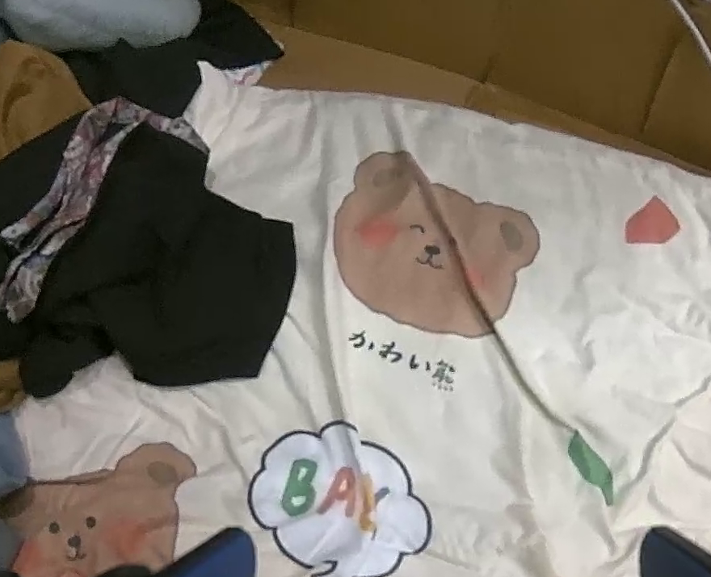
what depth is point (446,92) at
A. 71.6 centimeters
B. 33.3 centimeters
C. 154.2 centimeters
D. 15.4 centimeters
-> A. 71.6 centimeters
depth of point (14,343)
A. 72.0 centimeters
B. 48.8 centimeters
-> B. 48.8 centimeters
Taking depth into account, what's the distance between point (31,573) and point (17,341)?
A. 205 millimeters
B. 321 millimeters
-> A. 205 millimeters
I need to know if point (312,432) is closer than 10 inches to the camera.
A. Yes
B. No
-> B. No
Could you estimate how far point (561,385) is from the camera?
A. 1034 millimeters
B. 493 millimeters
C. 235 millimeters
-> B. 493 millimeters
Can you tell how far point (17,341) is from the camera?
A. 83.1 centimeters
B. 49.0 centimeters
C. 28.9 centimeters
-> B. 49.0 centimeters
